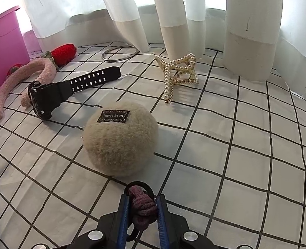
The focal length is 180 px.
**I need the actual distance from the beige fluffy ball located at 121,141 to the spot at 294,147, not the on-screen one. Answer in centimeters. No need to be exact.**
19 centimeters

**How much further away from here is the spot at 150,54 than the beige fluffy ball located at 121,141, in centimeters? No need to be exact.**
19 centimeters

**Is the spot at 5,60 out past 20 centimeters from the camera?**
yes

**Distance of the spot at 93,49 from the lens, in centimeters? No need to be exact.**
38 centimeters

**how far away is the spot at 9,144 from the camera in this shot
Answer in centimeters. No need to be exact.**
20 centimeters

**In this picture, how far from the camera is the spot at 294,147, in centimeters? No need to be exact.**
17 centimeters

